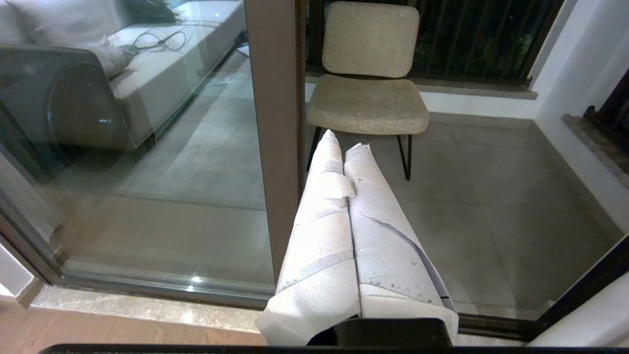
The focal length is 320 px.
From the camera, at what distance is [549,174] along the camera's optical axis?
186.9 cm

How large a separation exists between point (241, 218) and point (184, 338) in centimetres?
56.4

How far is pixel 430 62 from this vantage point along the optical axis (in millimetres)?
2310

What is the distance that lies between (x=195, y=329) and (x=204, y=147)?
743mm

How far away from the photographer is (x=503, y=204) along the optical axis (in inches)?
66.41

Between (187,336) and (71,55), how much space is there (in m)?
0.906

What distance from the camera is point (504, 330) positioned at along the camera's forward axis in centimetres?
112.0

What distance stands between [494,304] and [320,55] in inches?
71.85

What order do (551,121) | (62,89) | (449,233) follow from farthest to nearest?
1. (551,121)
2. (449,233)
3. (62,89)

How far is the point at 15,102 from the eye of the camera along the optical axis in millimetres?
628

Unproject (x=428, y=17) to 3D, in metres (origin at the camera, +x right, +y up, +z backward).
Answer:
(0.748, 1.094, -2.094)

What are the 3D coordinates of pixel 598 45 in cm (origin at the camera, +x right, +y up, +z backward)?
(160.6, 77.7, -179.0)

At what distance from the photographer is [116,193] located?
80.4 centimetres

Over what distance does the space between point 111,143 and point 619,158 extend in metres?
2.096

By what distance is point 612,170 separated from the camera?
1.567 m

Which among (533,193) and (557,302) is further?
(533,193)

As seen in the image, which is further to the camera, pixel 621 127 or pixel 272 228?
pixel 621 127

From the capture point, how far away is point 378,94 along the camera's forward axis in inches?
71.07

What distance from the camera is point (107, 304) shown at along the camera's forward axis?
1126mm

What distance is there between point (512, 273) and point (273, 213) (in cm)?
119.8

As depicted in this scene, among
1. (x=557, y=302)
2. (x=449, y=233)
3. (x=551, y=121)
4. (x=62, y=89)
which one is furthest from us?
(x=551, y=121)

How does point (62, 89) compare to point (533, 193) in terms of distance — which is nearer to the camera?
point (62, 89)

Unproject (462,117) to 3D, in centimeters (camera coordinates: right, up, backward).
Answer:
(105.1, 46.4, -228.0)
